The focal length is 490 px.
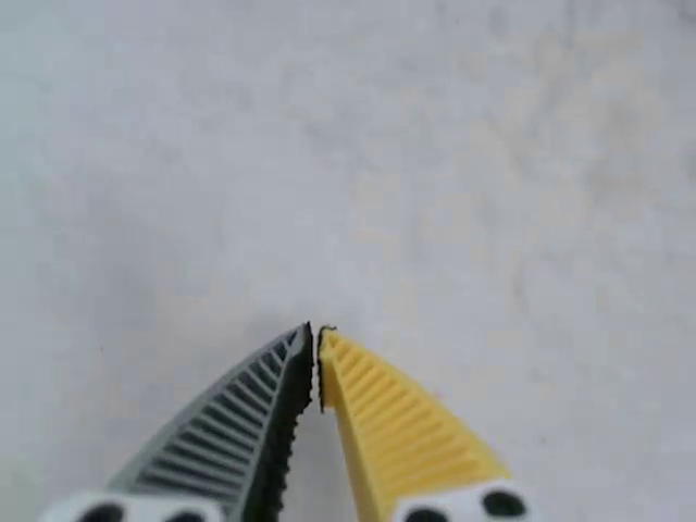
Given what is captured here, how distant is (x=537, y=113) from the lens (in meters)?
0.14

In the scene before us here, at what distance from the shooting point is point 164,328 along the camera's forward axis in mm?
158

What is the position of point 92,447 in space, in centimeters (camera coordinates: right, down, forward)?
(-8.3, 6.0, 15.9)

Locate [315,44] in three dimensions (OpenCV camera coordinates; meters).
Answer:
(-0.011, -0.070, 0.159)

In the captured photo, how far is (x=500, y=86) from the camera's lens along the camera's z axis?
0.14 meters

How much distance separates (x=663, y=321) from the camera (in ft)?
0.41

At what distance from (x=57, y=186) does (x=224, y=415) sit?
13.0cm

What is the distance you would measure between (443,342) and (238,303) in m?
0.06

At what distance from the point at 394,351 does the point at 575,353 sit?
4.7cm

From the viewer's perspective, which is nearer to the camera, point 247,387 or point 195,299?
point 247,387

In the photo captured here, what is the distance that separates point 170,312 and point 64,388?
0.05 m

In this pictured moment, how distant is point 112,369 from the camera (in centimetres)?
16.1

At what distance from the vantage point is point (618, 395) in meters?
0.12

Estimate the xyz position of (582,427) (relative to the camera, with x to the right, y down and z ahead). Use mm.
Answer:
(59, 42, 125)

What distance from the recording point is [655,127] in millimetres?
130

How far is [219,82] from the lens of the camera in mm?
166

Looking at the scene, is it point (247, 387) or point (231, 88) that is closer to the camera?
point (247, 387)

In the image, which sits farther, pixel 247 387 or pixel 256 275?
pixel 256 275

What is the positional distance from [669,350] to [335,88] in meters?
0.12

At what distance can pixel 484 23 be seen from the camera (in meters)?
0.14

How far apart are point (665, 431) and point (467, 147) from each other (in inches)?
3.50
